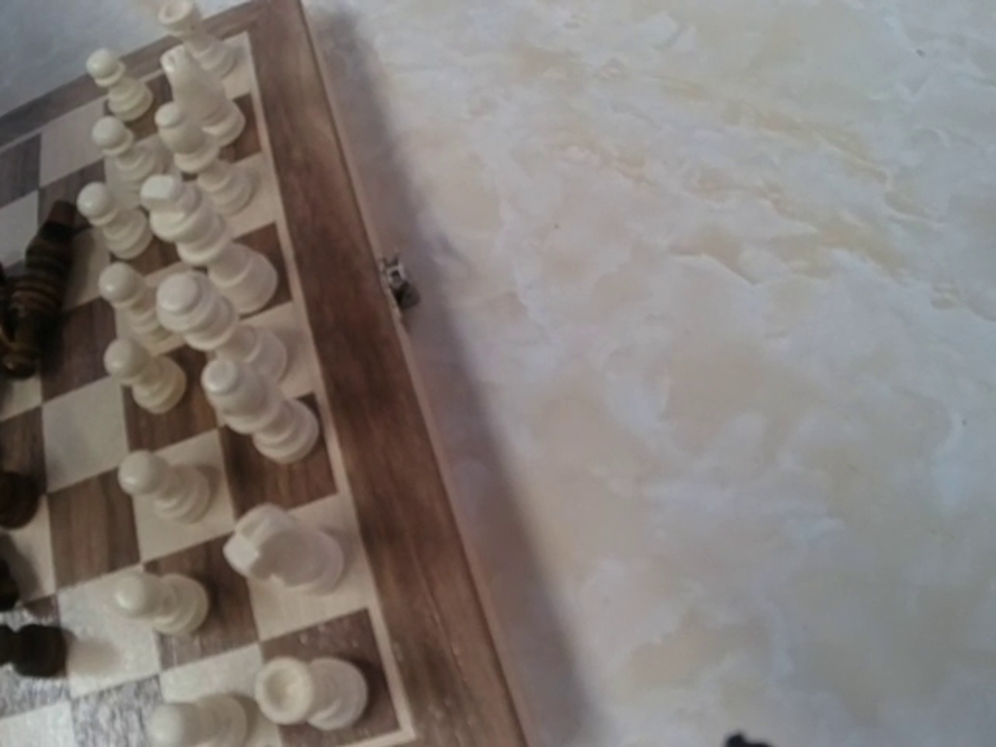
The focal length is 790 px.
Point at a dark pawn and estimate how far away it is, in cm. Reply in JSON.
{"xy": [36, 646], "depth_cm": 18.9}
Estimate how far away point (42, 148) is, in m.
0.278
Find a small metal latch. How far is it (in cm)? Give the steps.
Location: (396, 280)
Edges: (385, 259), (411, 307)
Size in the image = √((411 - 385)² + (307 - 259)²) = 55 px
True size ≈ 1.7 cm
Distance = focal length × true size / size in the image = 790 × 1.7 / 55 = 24.4 cm
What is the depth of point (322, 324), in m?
0.223
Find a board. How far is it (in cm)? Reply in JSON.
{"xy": [402, 615], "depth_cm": 18.7}
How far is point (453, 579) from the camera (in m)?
0.188
